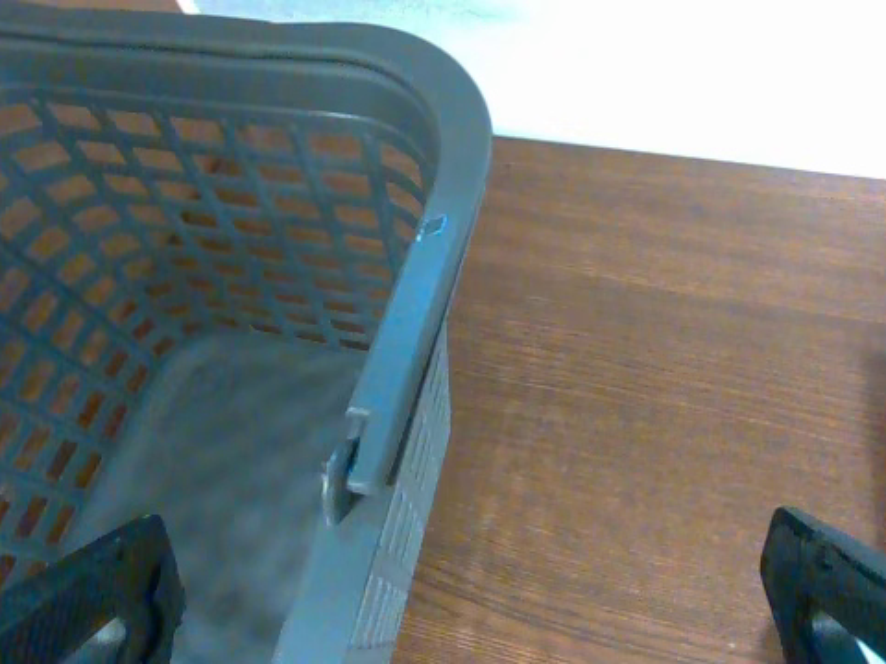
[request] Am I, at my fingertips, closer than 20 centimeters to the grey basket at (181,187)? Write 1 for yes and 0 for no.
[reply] 0
